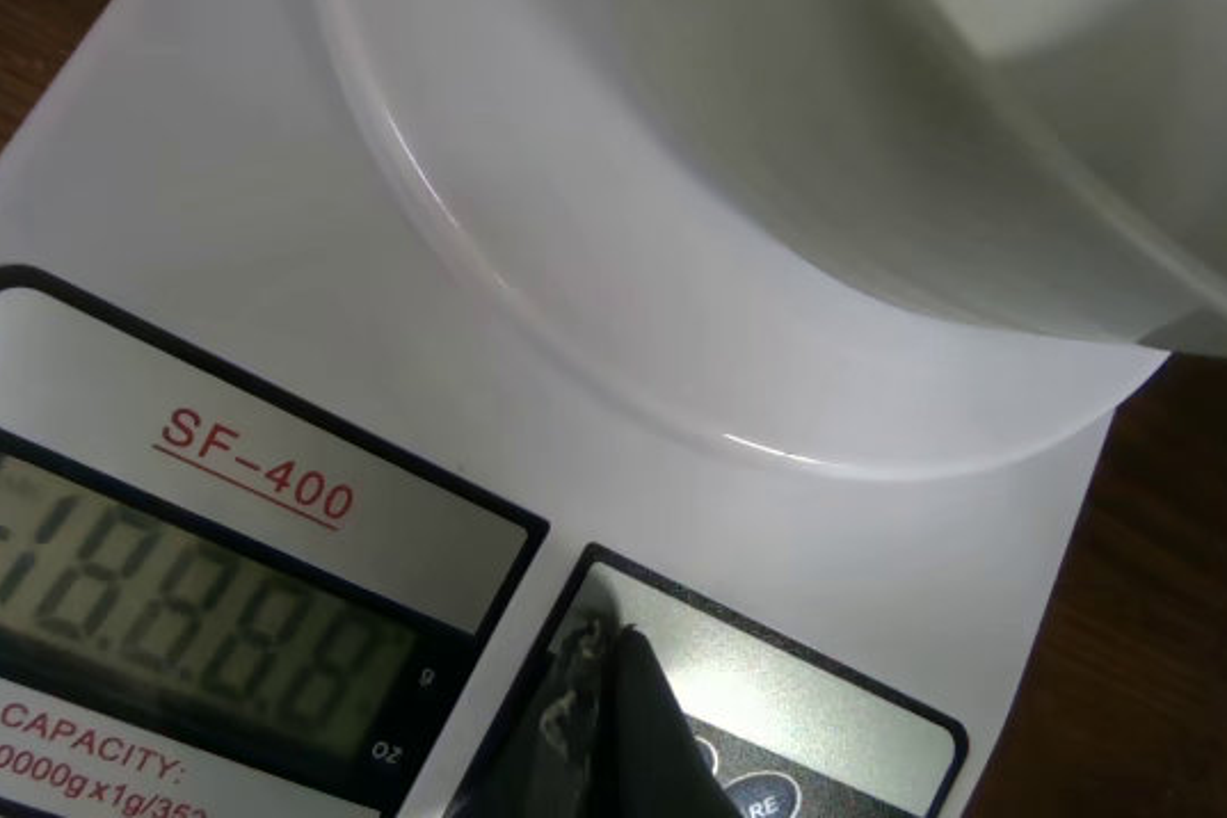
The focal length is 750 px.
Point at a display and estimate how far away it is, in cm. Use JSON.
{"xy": [99, 586], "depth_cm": 8.4}
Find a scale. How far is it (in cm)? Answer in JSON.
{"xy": [353, 339], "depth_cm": 9.0}
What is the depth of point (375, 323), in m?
0.09
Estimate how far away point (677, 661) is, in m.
0.10
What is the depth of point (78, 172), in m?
0.08
